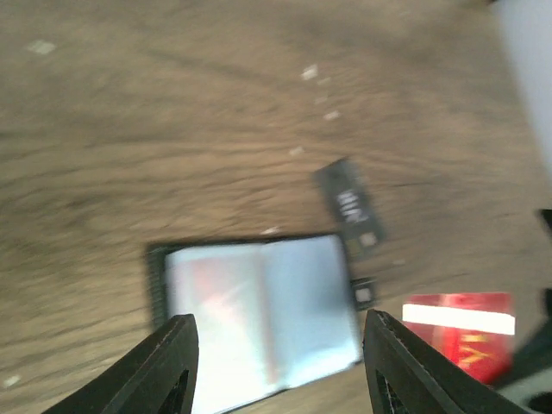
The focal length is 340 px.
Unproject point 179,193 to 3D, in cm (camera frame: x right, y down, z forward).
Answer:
(-6.5, -1.1, 22.1)

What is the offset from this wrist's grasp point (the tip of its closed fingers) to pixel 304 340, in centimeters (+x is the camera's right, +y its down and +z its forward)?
(1.6, 5.5, 13.7)

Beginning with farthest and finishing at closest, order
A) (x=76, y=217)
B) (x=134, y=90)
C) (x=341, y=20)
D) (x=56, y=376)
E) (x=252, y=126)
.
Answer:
(x=341, y=20)
(x=252, y=126)
(x=134, y=90)
(x=76, y=217)
(x=56, y=376)

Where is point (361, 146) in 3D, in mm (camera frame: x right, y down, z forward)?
(80, -62, 330)

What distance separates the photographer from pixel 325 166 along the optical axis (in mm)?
297

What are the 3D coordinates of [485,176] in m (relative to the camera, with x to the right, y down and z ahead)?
(0.277, -0.045, 0.452)

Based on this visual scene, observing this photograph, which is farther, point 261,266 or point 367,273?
point 367,273

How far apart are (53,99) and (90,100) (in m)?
0.020

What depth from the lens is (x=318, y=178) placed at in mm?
289

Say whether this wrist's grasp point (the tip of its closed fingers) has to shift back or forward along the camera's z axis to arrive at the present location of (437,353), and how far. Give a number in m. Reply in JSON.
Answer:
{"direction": "back", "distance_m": 0.028}

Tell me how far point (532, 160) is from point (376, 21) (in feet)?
1.213

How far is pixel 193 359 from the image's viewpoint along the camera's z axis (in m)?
0.097

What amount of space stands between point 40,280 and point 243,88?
19.1 centimetres

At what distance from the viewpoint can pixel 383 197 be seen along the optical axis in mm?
329

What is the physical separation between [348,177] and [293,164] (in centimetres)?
6.1

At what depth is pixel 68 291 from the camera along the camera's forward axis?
17.6 cm

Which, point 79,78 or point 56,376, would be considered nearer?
point 56,376

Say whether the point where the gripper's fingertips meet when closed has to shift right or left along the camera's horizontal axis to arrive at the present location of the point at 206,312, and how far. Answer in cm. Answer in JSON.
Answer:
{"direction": "left", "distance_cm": 4.4}

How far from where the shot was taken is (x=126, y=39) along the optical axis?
22.6cm

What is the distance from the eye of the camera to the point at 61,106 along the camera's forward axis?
0.195m

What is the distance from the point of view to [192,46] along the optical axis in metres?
0.254

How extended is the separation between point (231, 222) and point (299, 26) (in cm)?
21.3

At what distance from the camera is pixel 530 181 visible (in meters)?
0.529

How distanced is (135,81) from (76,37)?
0.136ft

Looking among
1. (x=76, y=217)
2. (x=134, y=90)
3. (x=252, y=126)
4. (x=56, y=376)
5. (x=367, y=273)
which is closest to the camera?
(x=56, y=376)

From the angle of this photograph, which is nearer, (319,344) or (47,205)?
(47,205)

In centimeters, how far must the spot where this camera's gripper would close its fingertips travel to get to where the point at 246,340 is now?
12.5
